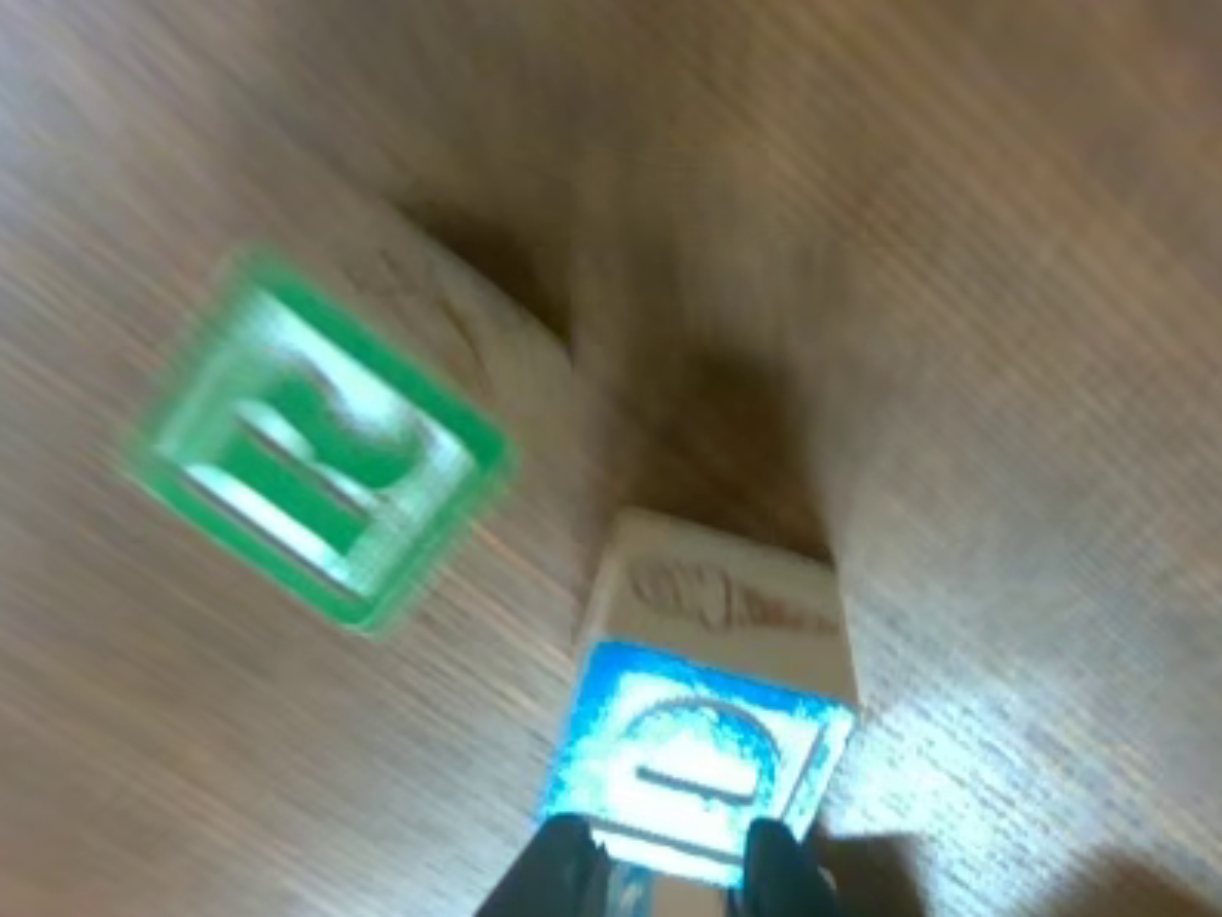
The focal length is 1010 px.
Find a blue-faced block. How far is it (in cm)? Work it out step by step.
Position in the image: (702, 748)
Opposite edges: (566, 734), (815, 805)
Size in the image = sqrt((815 - 566)^2 + (805 - 734)^2) = 259 px
Physical size ≈ 2.9 cm
Depth = focal length * physical size / size in the image = 1010 * 2.9 / 259 = 11.3 cm
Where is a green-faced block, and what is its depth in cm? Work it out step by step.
Position in the image: (322, 458)
Opposite edges: (184, 353), (442, 548)
Size in the image = sqrt((442 - 184)^2 + (548 - 353)^2) = 323 px
Physical size ≈ 3.1 cm
Depth = focal length * physical size / size in the image = 1010 * 3.1 / 323 = 9.7 cm
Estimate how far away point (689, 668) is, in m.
0.109
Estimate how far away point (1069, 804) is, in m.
0.148
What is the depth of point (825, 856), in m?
0.155
